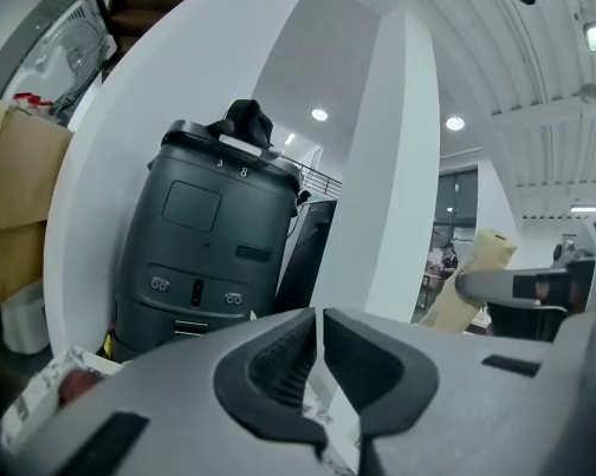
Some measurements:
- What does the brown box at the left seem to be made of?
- Cardboard
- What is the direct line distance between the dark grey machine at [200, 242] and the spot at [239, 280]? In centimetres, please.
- 16.9 cm.
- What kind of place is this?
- An indoor workshop or lab-like space
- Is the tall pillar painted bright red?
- No, it's white
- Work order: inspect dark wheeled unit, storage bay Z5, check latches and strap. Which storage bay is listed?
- Z5
